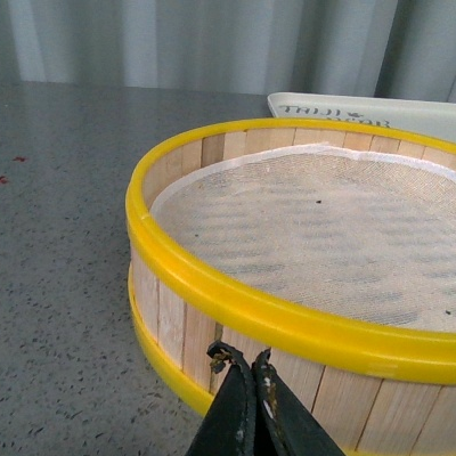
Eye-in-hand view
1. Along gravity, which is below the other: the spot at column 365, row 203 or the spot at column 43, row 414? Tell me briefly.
It's the spot at column 43, row 414.
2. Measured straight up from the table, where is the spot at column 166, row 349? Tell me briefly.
It's 1.9 cm up.
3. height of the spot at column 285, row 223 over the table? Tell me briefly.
It's 2.9 cm up.
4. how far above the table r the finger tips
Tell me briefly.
The tips are 7.2 cm up.
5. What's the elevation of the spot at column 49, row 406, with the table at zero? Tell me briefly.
It's 0.0 cm up.
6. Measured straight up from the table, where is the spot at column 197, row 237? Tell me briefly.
Its height is 3.1 cm.
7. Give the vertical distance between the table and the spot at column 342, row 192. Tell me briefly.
Its height is 3.1 cm.
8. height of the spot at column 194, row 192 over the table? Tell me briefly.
Its height is 3.8 cm.
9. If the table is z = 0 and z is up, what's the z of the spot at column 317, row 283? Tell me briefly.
Its height is 2.9 cm.
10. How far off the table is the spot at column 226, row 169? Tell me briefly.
It's 4.1 cm up.
